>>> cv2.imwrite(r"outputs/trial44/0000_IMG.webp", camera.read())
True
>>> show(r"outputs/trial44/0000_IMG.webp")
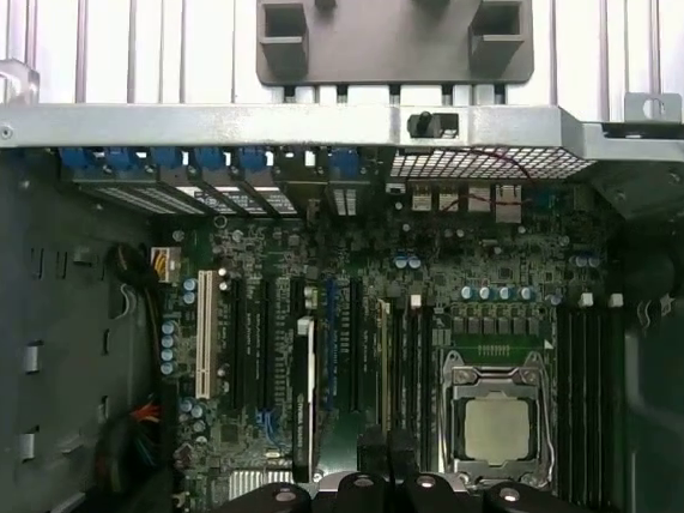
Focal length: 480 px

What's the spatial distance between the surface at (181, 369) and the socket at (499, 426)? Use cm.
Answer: about 22.0 centimeters
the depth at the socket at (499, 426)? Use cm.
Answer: about 31.3 centimeters
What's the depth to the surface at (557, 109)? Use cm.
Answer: about 18.3 centimeters
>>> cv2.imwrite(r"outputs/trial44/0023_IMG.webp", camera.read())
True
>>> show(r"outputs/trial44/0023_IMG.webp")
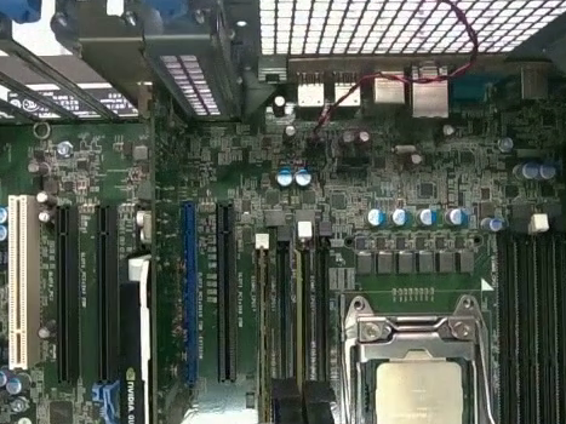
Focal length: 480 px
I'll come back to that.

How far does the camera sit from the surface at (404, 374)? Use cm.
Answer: about 24.0 centimeters
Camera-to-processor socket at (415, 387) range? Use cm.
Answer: about 23.9 centimeters
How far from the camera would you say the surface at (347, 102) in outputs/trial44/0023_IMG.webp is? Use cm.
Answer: about 23.6 centimeters
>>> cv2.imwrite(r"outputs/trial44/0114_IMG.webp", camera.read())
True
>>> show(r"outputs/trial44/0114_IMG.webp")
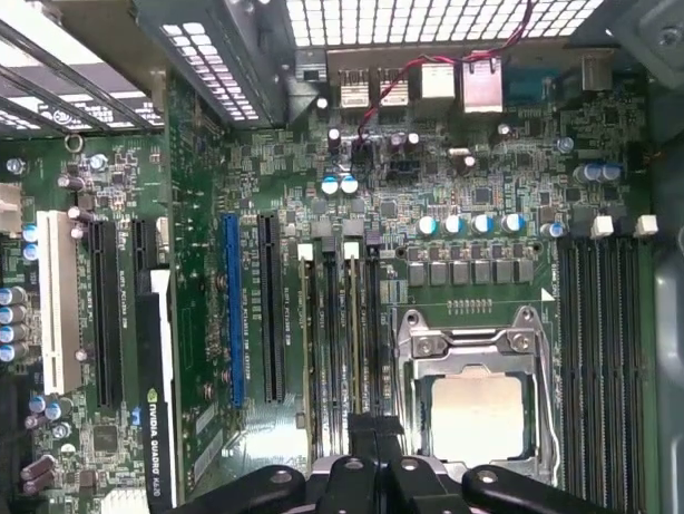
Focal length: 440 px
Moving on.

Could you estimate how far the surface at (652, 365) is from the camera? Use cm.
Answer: about 21.2 centimeters
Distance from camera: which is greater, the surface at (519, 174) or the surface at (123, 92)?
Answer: the surface at (519, 174)
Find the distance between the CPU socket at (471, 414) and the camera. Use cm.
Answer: about 20.6 centimeters
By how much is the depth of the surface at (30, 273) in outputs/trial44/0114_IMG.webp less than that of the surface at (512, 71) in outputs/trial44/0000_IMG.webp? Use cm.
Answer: 13.8 centimeters
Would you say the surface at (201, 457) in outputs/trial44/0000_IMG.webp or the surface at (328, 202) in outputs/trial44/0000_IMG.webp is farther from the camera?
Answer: the surface at (201, 457) in outputs/trial44/0000_IMG.webp
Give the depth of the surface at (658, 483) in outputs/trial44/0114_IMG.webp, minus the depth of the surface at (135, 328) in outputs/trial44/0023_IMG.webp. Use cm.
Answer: 3.3 centimeters
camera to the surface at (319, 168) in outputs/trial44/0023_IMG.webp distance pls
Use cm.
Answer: about 25.0 centimeters
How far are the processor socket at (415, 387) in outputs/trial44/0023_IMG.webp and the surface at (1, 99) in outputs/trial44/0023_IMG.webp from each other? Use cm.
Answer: about 23.4 centimeters
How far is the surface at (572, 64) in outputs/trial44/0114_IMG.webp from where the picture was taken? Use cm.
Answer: about 19.7 centimeters
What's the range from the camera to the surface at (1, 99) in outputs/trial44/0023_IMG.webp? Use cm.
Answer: about 20.4 centimeters
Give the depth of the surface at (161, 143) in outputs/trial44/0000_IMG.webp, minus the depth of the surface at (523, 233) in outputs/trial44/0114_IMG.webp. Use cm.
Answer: -2.8 centimeters
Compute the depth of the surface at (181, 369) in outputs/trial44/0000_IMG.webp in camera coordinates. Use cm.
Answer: about 32.7 centimeters
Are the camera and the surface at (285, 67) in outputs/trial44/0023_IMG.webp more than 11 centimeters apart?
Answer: yep
